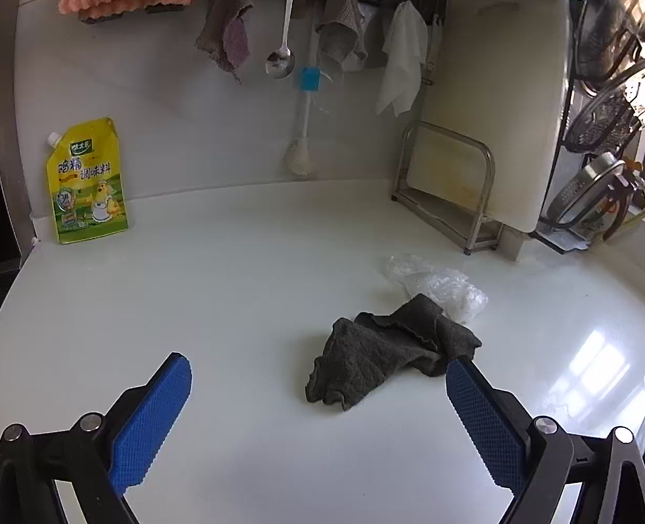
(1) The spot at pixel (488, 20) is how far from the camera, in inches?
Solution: 13.9 inches
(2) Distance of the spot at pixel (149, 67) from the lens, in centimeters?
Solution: 34.1 centimeters
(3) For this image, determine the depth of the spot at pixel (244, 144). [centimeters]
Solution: 46.6 centimeters
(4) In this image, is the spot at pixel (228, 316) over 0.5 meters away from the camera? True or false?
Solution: false
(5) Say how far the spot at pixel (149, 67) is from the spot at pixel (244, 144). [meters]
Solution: 0.197 meters
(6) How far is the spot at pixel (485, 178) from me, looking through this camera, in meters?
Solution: 0.397 meters
